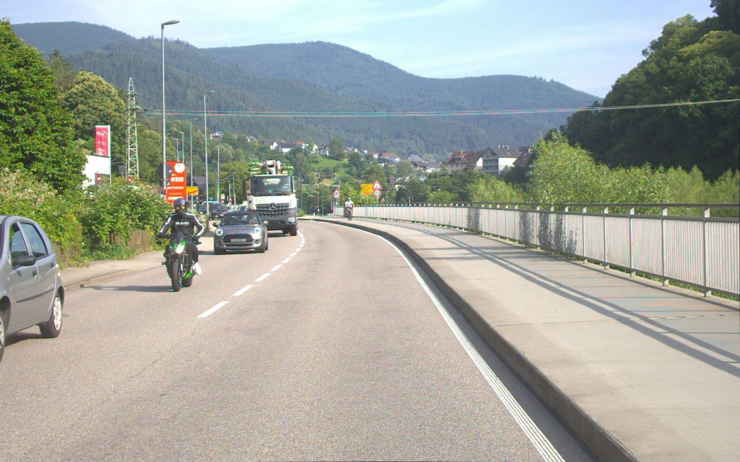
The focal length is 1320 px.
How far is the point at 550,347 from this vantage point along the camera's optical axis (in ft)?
39.6

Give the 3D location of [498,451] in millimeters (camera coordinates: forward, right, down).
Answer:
(8266, 819, 1397)

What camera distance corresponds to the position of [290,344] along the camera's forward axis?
14.4 meters

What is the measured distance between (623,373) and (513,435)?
5.31 ft

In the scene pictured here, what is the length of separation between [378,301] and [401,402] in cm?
1018

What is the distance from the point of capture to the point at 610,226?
24740mm

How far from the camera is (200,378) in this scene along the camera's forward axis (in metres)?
11.7

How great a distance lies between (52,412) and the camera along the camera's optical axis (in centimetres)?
968

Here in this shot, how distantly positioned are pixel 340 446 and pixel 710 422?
2.27 m

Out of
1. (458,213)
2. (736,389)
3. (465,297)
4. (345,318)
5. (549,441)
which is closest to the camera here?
(549,441)

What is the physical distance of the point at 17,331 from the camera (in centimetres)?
1349

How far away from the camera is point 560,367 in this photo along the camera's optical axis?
35.3ft

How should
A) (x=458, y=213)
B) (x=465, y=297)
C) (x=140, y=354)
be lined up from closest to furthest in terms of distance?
(x=140, y=354) < (x=465, y=297) < (x=458, y=213)

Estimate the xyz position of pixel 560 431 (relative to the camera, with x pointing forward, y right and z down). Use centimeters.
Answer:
(889, 130, 137)

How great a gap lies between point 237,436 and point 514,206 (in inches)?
1315

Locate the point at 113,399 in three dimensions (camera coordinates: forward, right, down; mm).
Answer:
(10390, -1997, 1358)

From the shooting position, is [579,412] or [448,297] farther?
[448,297]

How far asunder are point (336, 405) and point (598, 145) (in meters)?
26.6

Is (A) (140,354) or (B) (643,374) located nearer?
(B) (643,374)

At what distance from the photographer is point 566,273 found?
22955mm

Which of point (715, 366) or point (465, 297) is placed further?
point (465, 297)

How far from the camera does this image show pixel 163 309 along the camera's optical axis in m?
19.5

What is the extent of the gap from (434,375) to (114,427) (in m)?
3.57
